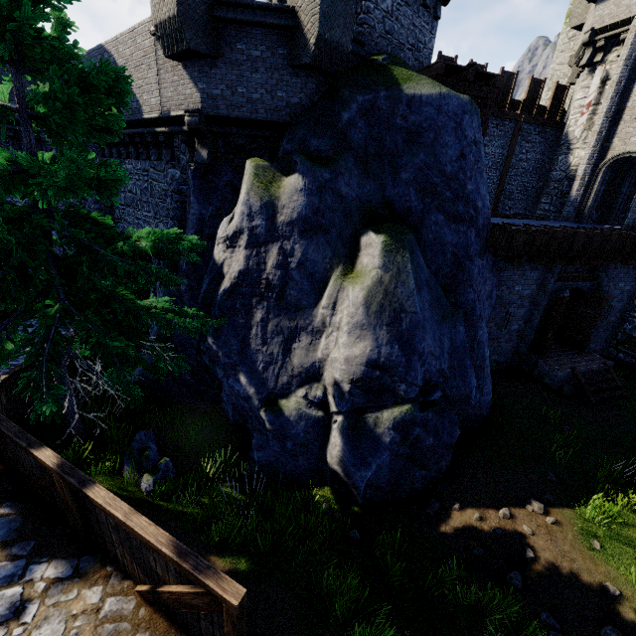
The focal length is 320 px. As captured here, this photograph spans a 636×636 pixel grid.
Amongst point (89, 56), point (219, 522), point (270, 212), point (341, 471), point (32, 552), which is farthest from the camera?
point (89, 56)

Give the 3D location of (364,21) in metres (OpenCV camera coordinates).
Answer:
(1.44, -9.25, 9.91)

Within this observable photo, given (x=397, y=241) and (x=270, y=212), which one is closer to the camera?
(x=397, y=241)

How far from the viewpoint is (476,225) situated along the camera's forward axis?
10.0m

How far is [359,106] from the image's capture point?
8.87m

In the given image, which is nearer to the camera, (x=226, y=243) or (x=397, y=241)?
(x=397, y=241)

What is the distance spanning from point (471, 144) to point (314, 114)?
492cm

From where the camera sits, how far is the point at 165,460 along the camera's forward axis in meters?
6.95

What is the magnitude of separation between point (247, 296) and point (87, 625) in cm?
624

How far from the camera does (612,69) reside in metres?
14.8

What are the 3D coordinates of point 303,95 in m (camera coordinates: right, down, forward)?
(-0.41, -6.27, 8.98)

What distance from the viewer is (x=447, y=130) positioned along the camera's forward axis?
9414 mm

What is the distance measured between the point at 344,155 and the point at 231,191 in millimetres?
3697

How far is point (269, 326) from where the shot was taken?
321 inches

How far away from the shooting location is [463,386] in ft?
28.3

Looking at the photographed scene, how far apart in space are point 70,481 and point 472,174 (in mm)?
11858

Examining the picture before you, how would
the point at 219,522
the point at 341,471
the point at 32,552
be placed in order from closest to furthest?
the point at 32,552 < the point at 219,522 < the point at 341,471

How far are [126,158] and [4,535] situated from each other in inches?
545

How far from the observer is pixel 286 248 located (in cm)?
815

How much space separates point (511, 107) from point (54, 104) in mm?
21064

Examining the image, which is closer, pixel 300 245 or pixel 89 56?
pixel 300 245

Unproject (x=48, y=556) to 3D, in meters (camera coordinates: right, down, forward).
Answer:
(-3.88, 3.43, 4.58)

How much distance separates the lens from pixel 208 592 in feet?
10.8
